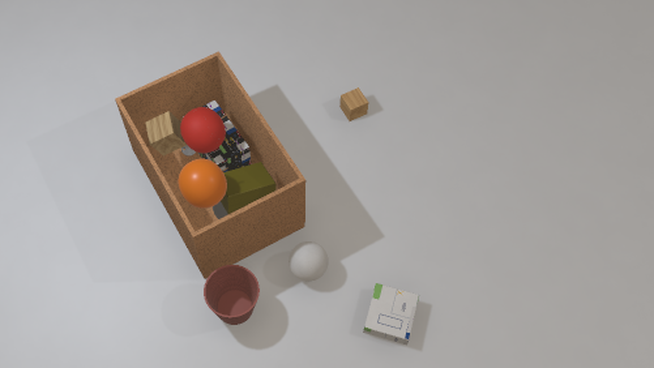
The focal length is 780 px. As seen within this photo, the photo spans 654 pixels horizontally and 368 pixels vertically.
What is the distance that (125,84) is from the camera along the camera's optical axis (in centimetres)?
152.7

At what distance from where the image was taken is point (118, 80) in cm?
153.1

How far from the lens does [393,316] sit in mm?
1285

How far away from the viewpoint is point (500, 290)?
52.88 inches

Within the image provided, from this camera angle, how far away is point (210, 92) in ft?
4.687

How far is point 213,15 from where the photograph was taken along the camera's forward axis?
5.311 feet

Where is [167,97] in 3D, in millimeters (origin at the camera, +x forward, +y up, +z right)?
(1369, 154, -283)

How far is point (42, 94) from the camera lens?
1509 millimetres

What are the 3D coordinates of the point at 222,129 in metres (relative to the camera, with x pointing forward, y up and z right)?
(1.315, 0.092, -0.177)

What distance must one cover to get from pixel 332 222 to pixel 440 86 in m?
0.366

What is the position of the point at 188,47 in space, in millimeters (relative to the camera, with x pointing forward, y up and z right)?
(1575, 279, -283)

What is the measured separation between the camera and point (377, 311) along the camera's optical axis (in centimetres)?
128.8

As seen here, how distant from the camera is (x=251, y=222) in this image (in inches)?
49.38

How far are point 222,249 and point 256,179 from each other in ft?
0.427
